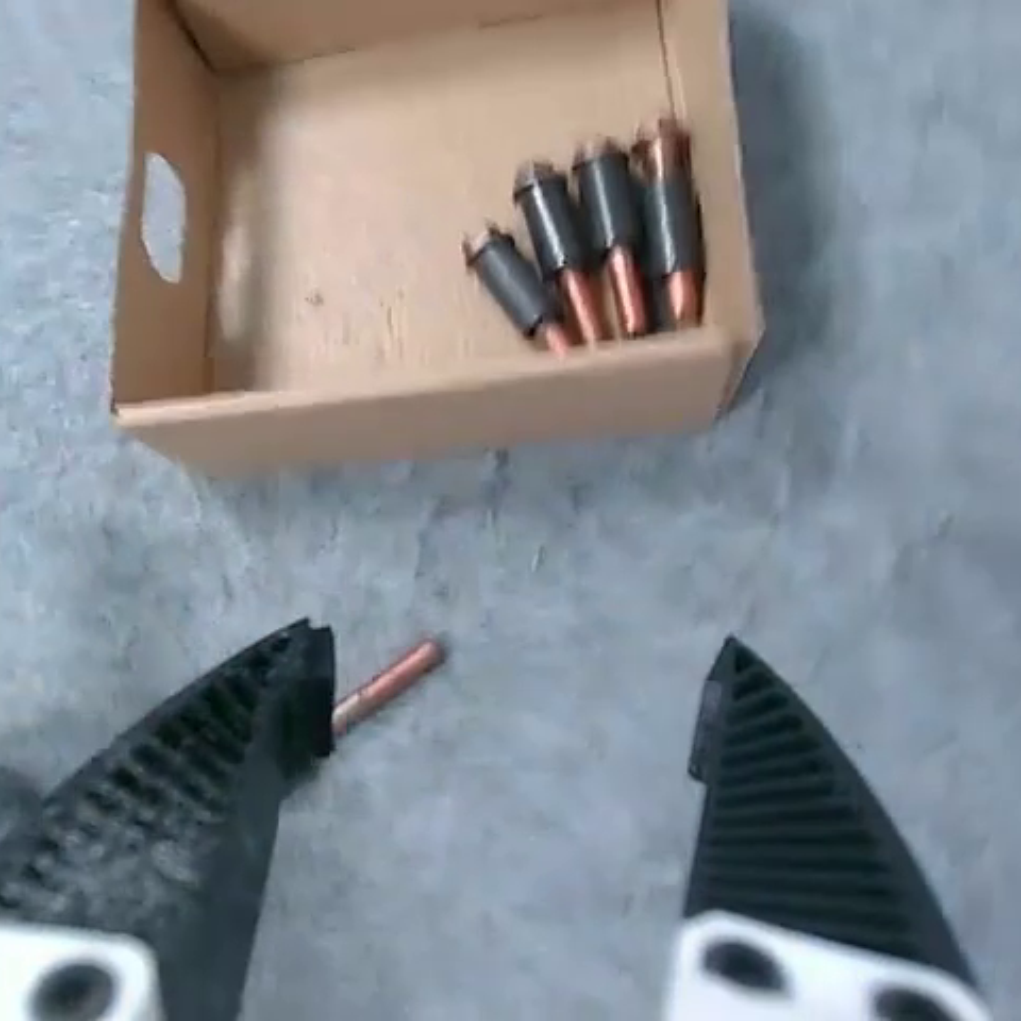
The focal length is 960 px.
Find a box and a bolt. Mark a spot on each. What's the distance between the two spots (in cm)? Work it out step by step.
Box: pixel (415, 415), depth ≈ 29.2 cm
Bolt: pixel (383, 681), depth ≈ 31.4 cm
Gap across the image ≈ 8.5 cm
Depth gap = 31.4 - 29.2 = 2.2 cm
Straight-line distance = √(gap across the image² + depth gap²) = √(8.5² + 2.2²) = 8.8 cm
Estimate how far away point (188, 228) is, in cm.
36.6
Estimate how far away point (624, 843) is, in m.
0.29
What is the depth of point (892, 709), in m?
0.27
